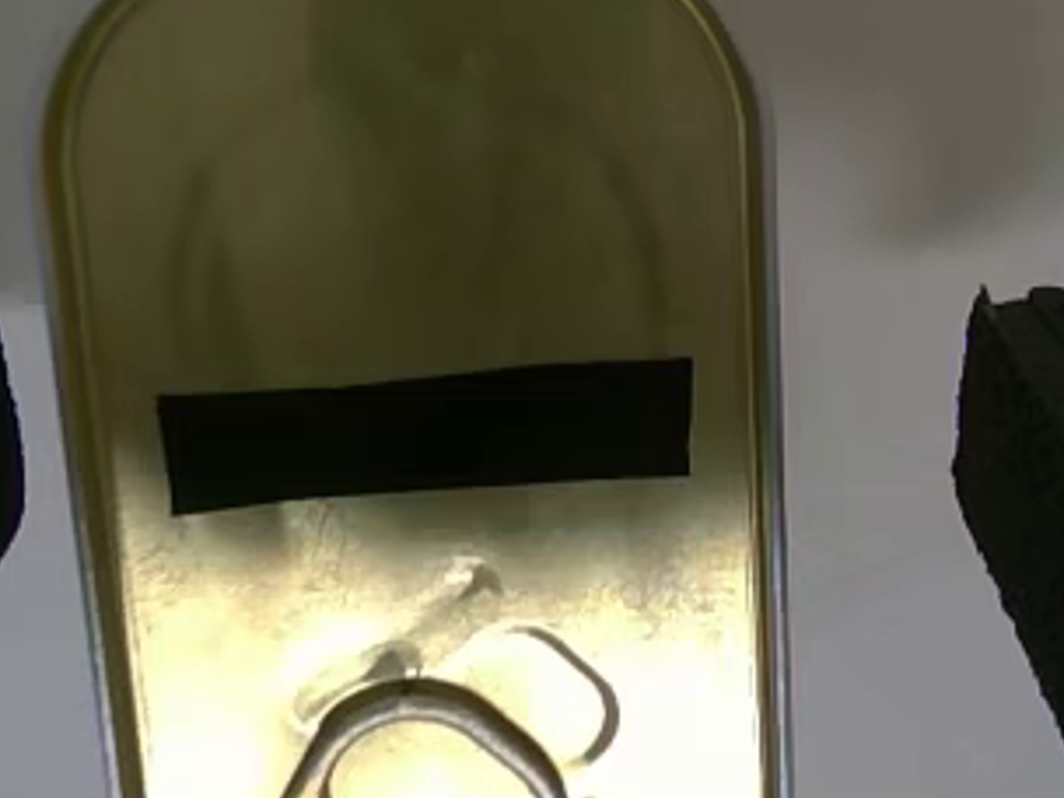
Imagine someone sliding the black strip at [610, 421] over to the tin at [411, 215]. Right or left, in the image? -> Left
When the black strip is moved to the tin at [411, 215], is the motion up or down in the image? -> Up
